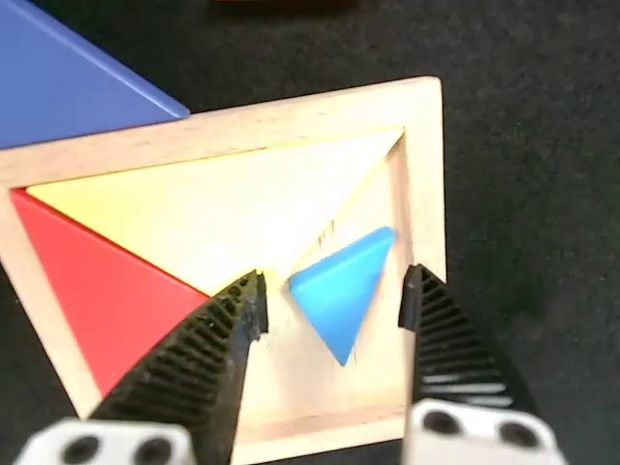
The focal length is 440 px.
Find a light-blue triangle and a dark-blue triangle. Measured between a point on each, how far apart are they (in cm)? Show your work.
Light-blue triangle: at (342, 290), depth: about 13.7 cm
Dark-blue triangle: at (69, 87), depth: about 10.7 cm
Gap in the image plane: about 8.7 cm
Depth gap = 13.7 - 10.7 = 3.0 cm
Straight-line distance = sqrt(gap in the image plane^2 + depth gap^2) = sqrt(8.7^2 + 3.0^2) = 9.2 cm
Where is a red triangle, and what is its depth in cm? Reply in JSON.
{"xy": [87, 281], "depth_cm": 12.7}
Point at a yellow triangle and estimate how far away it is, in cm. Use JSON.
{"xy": [218, 208], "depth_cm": 12.4}
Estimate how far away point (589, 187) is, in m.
0.143
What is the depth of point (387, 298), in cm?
14.6
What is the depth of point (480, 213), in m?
0.142
